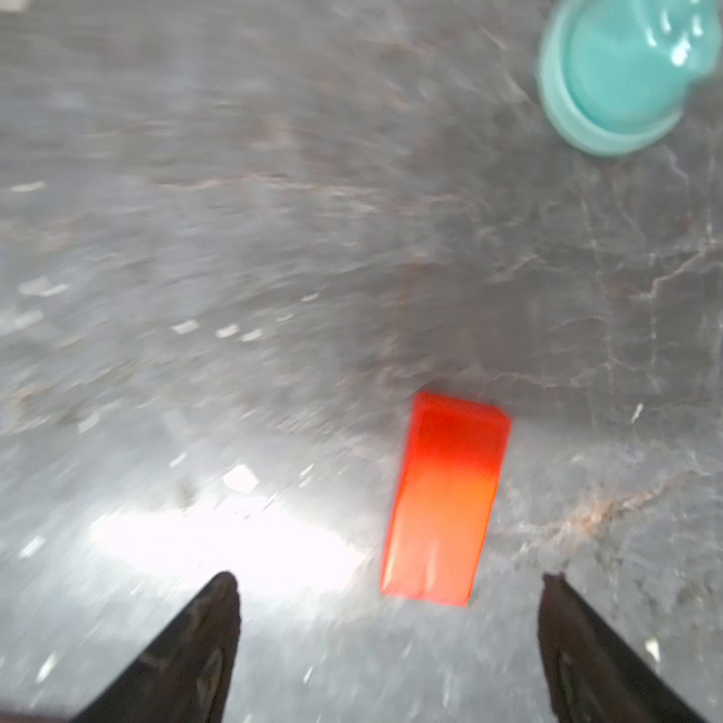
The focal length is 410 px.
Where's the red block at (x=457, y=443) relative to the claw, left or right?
Right
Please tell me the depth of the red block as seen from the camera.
12.1 centimeters
